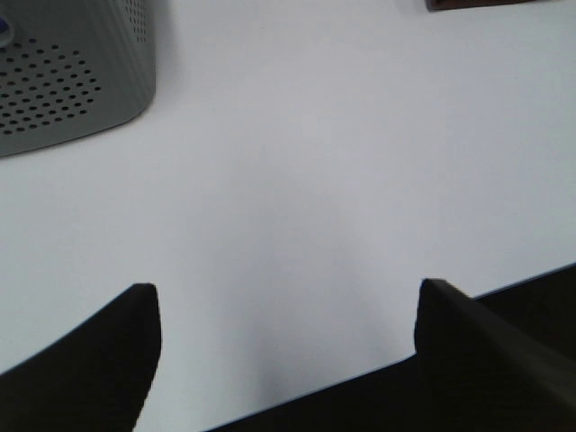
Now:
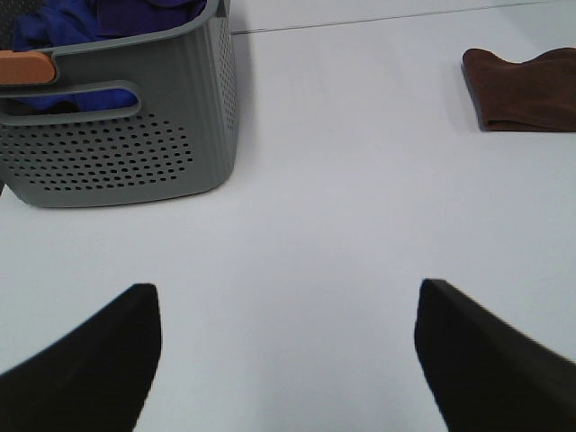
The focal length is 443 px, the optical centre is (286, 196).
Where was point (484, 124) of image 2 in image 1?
[432, 3]
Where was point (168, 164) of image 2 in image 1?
[72, 97]
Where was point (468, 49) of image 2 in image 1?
out of view
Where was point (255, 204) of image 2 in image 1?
[187, 130]
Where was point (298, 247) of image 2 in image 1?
[243, 173]
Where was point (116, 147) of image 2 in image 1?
[2, 86]
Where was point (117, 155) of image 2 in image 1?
[4, 95]
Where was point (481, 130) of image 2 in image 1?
[429, 9]
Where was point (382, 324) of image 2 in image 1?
[341, 244]
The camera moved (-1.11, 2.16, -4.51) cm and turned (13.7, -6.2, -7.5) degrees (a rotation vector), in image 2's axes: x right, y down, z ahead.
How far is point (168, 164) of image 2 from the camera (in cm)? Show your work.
In image 1: (72, 97)
Lens distortion: small
Without the rotation = (72, 97) rotated by (-13.7, 6.2, 7.5) degrees = (141, 184)
Parallax in x = 141 - 168 = -27 px
Pixels from centre = 141 - 286 = -145 px
Depth = (focal length * move right - pixels from centre * move ahead) / parallax = (443 * (-1.11) - (-145) * (-4.51)) / (-27) = (-491.73 - 653.95) / (-27) = -1145.68 / (-27) = 42.4 cm
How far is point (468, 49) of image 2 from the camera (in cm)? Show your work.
In image 1: out of view, so can't triangulate
Depth by eye ≈ 61.5 cm
